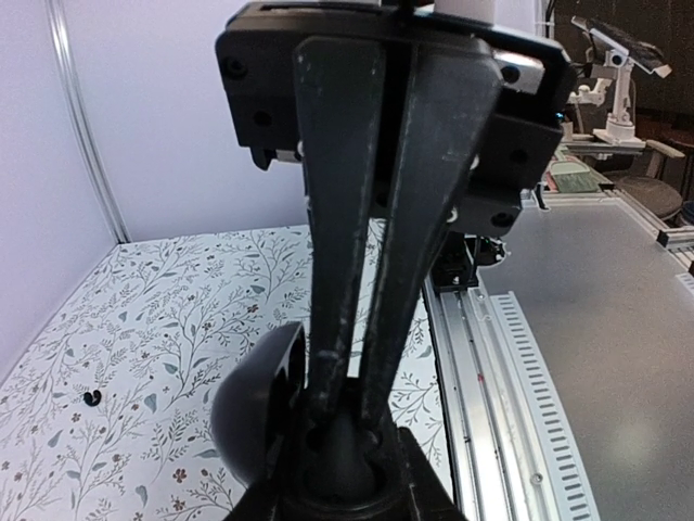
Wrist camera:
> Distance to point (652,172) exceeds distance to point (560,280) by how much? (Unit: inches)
By about 39.3 inches.
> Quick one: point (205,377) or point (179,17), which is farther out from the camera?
It would be point (179,17).
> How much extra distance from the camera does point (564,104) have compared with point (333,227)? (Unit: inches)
Around 1.0 inches, I think.
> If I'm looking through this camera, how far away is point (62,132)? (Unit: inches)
I'd say 25.6 inches.
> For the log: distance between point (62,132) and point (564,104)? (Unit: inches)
Close to 36.9 inches.
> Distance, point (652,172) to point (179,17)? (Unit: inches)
About 87.6 inches apart.
